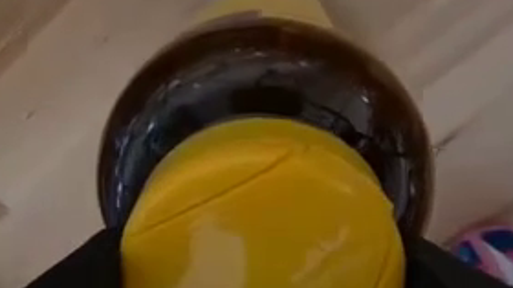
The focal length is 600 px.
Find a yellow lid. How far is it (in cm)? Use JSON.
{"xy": [262, 248], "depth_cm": 8.8}
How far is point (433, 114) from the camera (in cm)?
22.0
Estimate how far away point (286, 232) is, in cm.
8.7
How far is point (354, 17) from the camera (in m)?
0.209
